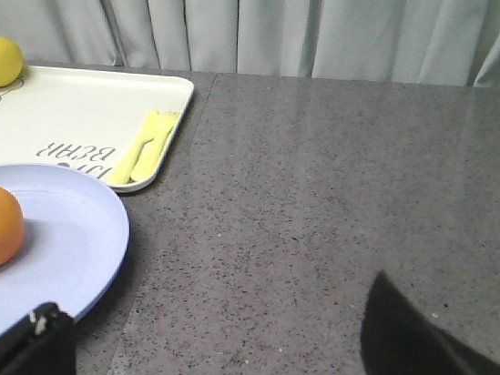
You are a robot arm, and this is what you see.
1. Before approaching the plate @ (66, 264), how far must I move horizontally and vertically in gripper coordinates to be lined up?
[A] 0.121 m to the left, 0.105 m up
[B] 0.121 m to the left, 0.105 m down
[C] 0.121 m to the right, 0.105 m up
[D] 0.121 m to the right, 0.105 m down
[B] 0.121 m to the left, 0.105 m down
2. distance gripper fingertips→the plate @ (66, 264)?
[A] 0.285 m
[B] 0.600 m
[A] 0.285 m
